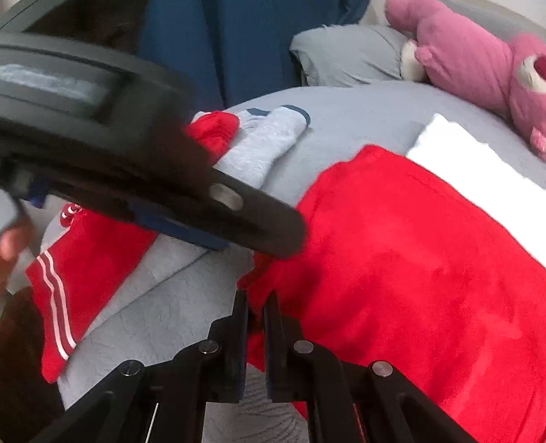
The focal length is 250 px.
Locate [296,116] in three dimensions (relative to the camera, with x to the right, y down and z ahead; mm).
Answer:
(27, -118, 270)

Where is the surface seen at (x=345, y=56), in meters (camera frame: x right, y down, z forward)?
(0.192, -0.424, 0.537)

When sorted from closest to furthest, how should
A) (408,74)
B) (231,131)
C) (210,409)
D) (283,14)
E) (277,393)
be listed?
(277,393) → (210,409) → (231,131) → (283,14) → (408,74)

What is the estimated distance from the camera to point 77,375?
0.394ft

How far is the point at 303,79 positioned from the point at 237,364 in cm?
70.1

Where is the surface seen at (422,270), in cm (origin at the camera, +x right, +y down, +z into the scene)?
(9.0, 2.8, 13.1)

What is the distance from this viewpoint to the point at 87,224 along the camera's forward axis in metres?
0.171

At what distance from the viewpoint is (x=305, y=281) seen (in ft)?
0.459

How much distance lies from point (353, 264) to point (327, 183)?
79 millimetres

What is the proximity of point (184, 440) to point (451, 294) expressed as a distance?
6.05 inches

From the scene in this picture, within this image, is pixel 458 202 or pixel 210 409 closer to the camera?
pixel 210 409

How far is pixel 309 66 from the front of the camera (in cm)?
54.9

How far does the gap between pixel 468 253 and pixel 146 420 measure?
0.647 ft

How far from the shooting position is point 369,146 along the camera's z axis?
0.227 meters

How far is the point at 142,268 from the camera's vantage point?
18.0cm

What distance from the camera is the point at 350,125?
32.9 centimetres

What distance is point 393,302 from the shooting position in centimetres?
11.8

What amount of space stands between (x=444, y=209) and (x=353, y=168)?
0.084 meters

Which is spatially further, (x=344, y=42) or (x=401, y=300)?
(x=344, y=42)

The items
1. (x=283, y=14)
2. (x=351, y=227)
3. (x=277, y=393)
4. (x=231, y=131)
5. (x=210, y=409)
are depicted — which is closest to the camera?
(x=277, y=393)

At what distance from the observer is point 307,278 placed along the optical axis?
0.460 feet

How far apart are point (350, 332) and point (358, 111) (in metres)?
0.365

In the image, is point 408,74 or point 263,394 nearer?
point 263,394
